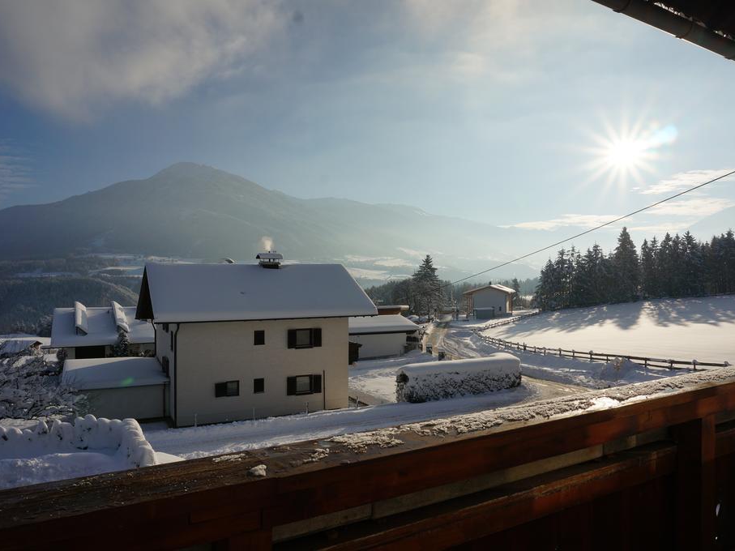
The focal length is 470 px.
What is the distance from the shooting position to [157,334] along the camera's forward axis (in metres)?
25.3

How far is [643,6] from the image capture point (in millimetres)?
2754

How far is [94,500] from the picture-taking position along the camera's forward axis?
1.00 meters

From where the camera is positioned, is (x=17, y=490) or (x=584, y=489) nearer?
(x=17, y=490)

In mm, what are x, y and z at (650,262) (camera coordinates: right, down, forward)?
(44010, -1947, 73312)

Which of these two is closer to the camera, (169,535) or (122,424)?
(169,535)

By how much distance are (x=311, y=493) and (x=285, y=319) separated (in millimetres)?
21341

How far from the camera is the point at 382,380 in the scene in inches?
1169

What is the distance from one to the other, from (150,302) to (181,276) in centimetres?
195

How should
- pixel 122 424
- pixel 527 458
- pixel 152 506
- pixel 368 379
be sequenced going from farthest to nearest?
pixel 368 379 > pixel 122 424 > pixel 527 458 > pixel 152 506

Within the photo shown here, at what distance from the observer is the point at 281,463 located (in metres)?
1.25

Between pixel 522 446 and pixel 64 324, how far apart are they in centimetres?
3982

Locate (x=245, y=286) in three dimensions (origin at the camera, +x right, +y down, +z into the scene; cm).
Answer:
(-622, 56, 2370)

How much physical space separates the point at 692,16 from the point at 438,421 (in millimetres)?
3212

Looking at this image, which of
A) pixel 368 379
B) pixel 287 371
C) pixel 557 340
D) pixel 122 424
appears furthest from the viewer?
pixel 557 340

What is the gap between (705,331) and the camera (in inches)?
1686

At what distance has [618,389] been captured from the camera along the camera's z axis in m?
2.33

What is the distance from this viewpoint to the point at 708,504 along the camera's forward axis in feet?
7.33

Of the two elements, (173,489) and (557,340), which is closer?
(173,489)

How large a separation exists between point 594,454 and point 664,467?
17.6 inches

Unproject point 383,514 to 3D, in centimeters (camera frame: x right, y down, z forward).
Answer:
(5, 72, 140)

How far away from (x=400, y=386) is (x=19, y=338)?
56765 mm

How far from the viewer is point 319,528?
1301 millimetres
